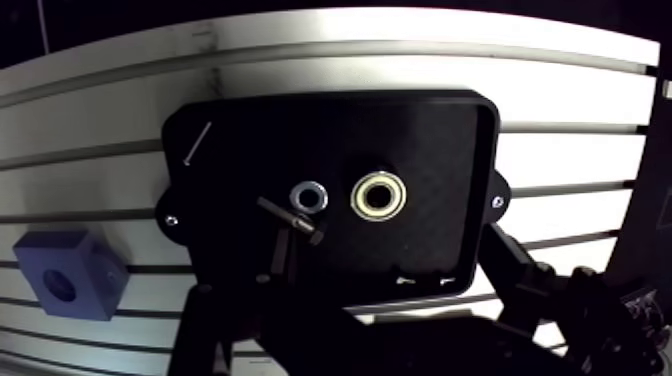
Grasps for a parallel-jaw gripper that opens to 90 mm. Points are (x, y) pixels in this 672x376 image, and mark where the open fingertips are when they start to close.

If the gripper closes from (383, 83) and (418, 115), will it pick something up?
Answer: No

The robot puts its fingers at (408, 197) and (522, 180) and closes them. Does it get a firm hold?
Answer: Yes

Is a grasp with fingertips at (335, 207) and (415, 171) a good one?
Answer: Yes

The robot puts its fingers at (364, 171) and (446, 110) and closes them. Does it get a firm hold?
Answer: No

